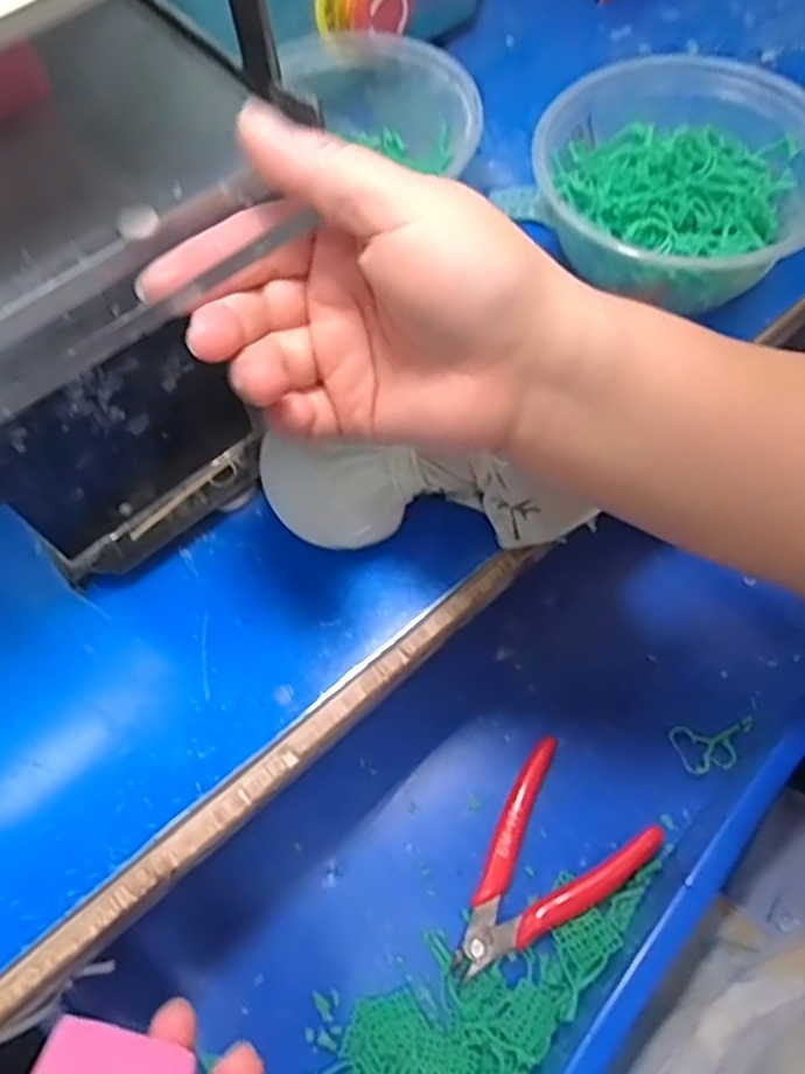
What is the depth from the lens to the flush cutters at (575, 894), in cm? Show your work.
Edge pixels: (551, 737), (464, 978)
Physical span across the view ≈ 13.1 cm
Span in pixels = √((551 - 464)² + (978 - 737)²) = 256 px
Focal length ≈ 770 px
Depth = focal length · physical span / span in pixels = 770 · 13.1 / 256 = 39.4 cm
